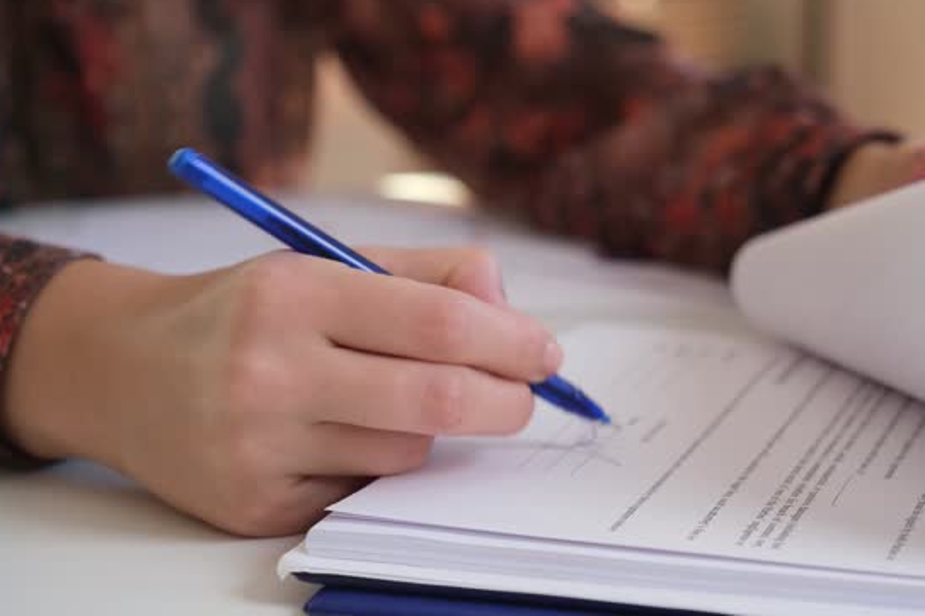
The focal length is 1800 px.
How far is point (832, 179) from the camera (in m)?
0.66
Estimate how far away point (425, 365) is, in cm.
45.1
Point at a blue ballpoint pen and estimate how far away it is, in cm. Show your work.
Position in the image: (327, 247)
Edges: (171, 155), (610, 421)
Span in pixels = √((610 - 171)² + (421 - 155)²) = 513 px
True span ≈ 13.3 cm
Distance from the camera = focal length × true span / span in pixels = 1800 × 13.3 / 513 = 46.7 cm
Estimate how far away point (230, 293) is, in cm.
45.3
